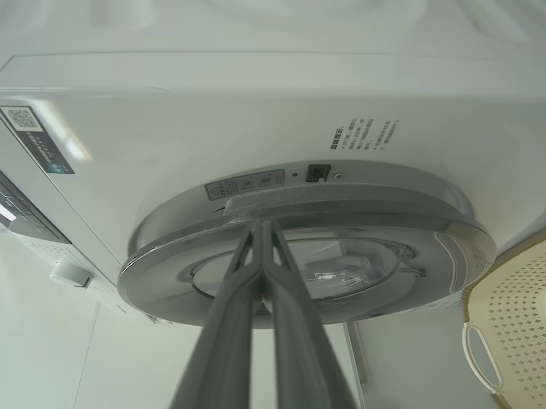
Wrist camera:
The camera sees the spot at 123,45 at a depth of 7.3in.
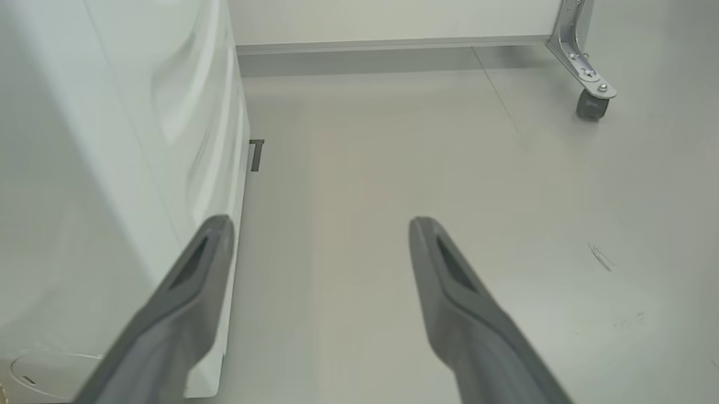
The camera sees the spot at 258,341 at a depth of 18.7in.
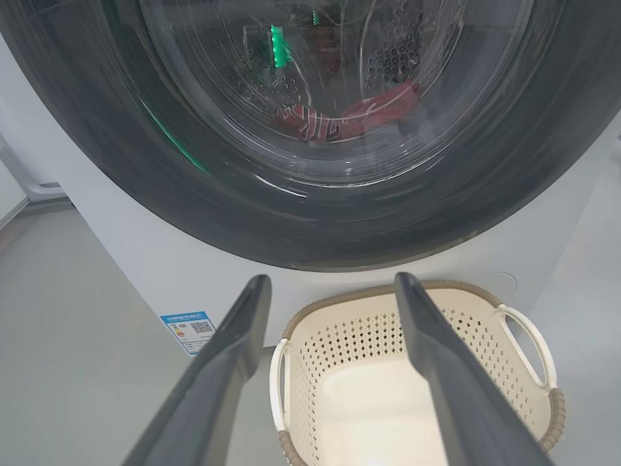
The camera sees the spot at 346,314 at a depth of 15.9in.
